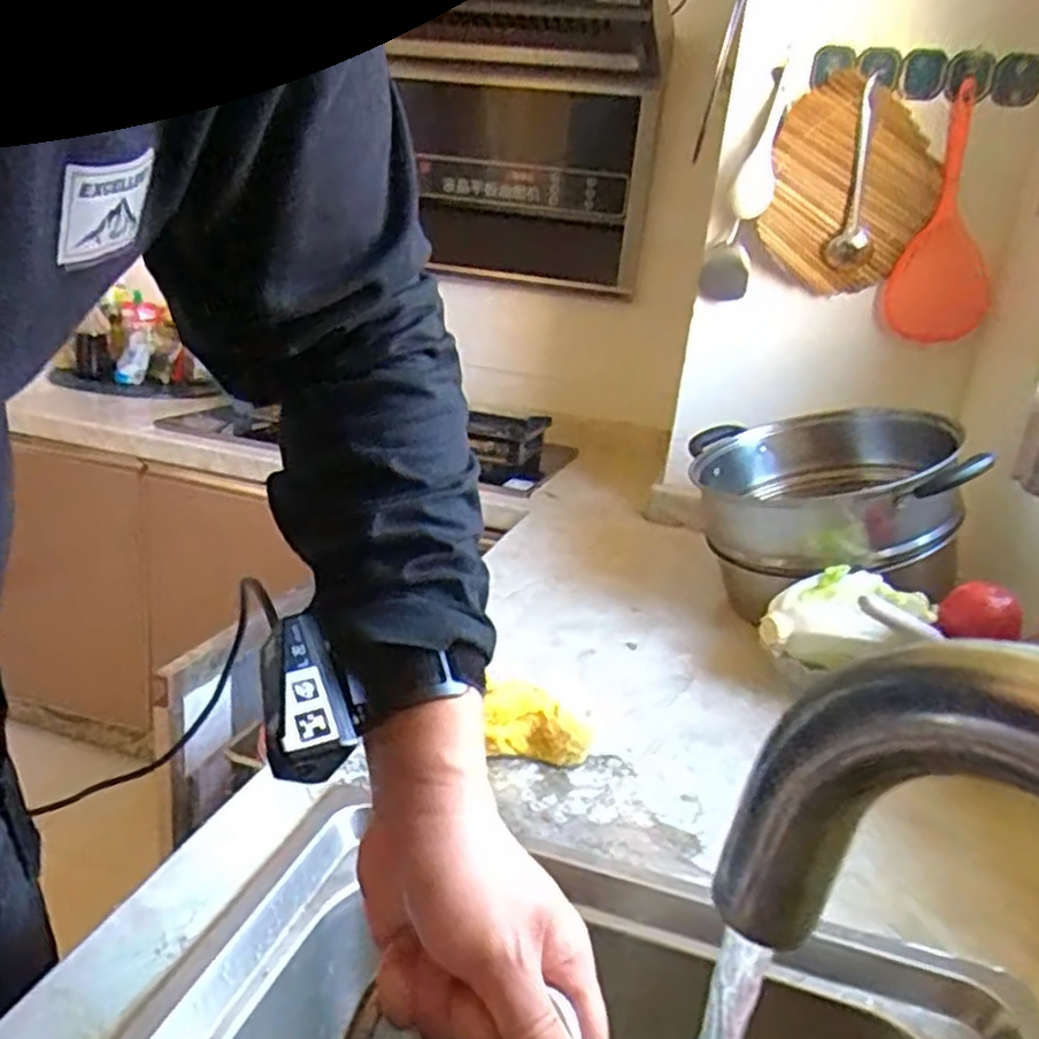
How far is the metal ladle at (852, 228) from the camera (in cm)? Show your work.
Opposite edges: (878, 83), (833, 268)
Physical size: about 26.9 cm
Size in pixels = sqrt((878 - 833)^2 + (268 - 83)^2) = 190 px
Focal length: about 800 px
Depth = focal length * physical size / size in pixels = 800 * 26.9 / 190 = 113.3 cm
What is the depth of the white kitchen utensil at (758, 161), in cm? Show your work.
Opposite edges: (791, 67), (734, 218)
Physical size: about 23.2 cm
Size in pixels = sqrt((791 - 734)^2 + (218 - 67)^2) = 161 px
Depth = focal length * physical size / size in pixels = 800 * 23.2 / 161 = 115.3 cm
